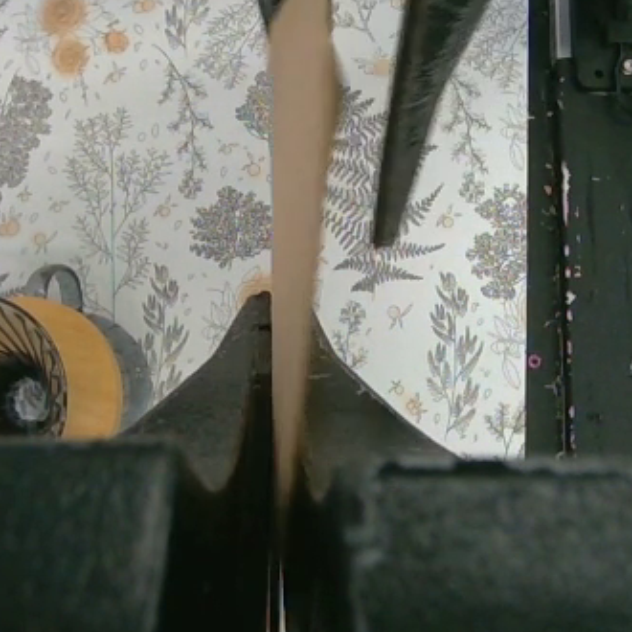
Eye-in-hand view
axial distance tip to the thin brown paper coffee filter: 9 mm
